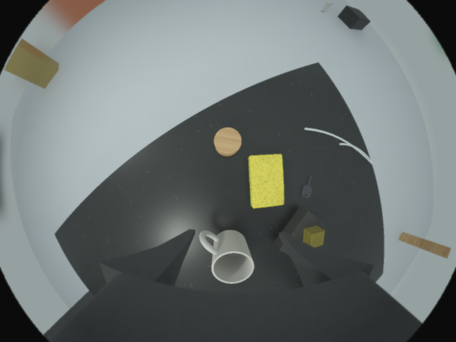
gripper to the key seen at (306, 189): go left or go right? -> Right
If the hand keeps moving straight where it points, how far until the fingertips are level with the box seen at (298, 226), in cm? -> 12.6 centimeters
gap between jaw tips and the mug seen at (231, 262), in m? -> 0.183 meters
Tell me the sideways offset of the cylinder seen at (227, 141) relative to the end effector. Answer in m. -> 0.011 meters to the left
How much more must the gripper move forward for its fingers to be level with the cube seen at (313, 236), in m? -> 0.096 meters
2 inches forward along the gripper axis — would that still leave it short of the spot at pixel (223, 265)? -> Yes
